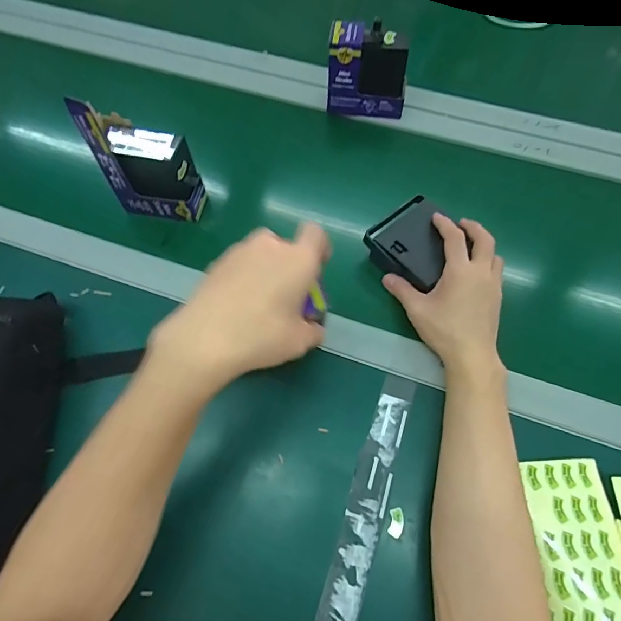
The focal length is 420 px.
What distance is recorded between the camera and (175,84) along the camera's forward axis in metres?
1.082

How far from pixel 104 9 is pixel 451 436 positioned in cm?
145.7

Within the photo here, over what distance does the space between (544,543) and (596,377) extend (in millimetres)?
598

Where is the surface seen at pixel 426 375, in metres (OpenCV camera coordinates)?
(0.116, 0.064, 0.414)

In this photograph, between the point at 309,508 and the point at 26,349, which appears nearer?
the point at 26,349

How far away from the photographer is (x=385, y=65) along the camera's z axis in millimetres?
524

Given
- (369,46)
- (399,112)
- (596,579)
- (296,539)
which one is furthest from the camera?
(399,112)

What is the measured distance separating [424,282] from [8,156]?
1.864m

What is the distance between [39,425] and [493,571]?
39.4 cm

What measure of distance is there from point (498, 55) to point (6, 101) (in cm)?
160.6

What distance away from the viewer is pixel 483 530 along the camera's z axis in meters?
0.311

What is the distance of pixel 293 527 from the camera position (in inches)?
16.76

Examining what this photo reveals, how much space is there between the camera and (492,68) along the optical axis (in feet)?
2.796

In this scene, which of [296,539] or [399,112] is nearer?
[296,539]

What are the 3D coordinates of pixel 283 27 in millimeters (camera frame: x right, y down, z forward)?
(-72, -759, 1117)

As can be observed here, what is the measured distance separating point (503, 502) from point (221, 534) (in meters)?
0.268

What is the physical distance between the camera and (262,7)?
3.589 ft

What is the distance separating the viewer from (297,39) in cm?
112.8

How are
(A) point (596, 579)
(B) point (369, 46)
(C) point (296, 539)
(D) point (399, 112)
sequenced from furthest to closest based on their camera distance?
(D) point (399, 112)
(B) point (369, 46)
(C) point (296, 539)
(A) point (596, 579)

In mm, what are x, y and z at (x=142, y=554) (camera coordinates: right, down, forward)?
(-114, 165, 282)

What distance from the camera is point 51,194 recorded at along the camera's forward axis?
6.069ft

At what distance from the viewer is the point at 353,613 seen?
1.112ft

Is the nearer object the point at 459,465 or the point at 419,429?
the point at 459,465
